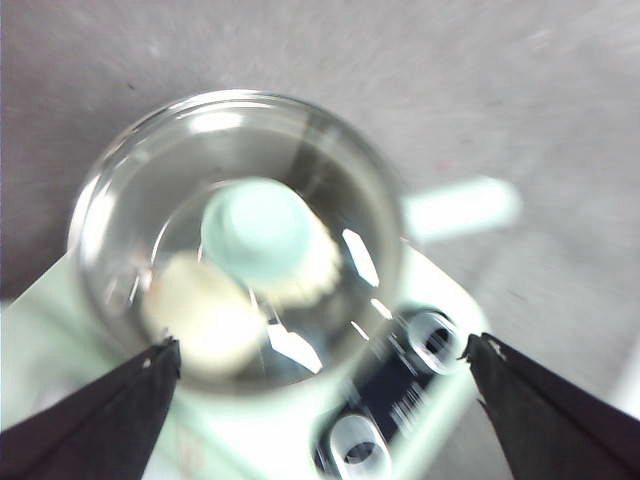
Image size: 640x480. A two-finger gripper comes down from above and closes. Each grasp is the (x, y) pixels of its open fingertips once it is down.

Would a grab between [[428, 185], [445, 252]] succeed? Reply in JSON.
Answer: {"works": true}

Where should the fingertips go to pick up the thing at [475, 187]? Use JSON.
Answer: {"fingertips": [[431, 186], [451, 249]]}

